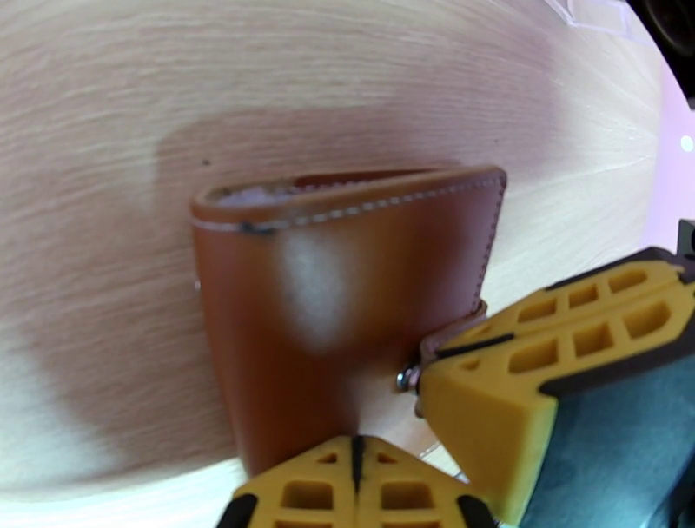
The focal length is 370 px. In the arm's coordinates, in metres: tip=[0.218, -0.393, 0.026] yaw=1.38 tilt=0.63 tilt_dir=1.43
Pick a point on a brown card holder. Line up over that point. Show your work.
Brown card holder: at (329, 273)
Where the gripper would land: (324, 414)
Gap right in the picture: about -0.007 m
Gap up in the picture: about 0.055 m
Picture right, in the arm's axes = (cos(yaw), sin(yaw)) = (cos(1.38), sin(1.38)) = (0.190, 0.982)
Picture up, in the arm's axes = (-sin(yaw), cos(yaw)) = (-0.982, 0.190)
Move = gap right * picture right + gap up * picture up = -0.007 * (0.190, 0.982) + 0.055 * (-0.982, 0.190) = (-0.055, 0.004) m
New position = tip + move = (0.218, -0.393) + (-0.055, 0.004) = (0.163, -0.389) m
Length of the move = sqrt((-0.055)^2 + 0.004^2) = 0.055 m
Lined up before moving (within 0.02 m)? 0.055 >= 0.02, so no
